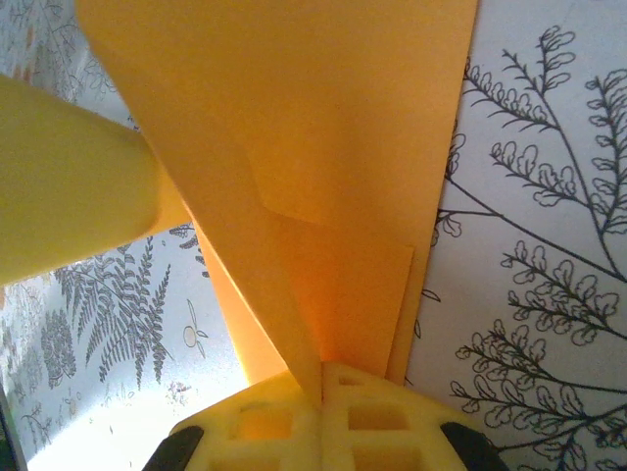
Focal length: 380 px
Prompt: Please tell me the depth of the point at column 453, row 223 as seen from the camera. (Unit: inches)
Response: 3.1 in.

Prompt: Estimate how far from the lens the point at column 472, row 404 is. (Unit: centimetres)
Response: 7.4 cm.

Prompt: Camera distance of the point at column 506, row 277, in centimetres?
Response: 7.1 cm.

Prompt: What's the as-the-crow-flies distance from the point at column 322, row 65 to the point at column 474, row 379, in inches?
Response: 3.1 in.

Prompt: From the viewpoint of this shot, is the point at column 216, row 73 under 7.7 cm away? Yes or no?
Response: No.

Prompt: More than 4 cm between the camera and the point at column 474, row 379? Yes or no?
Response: Yes.

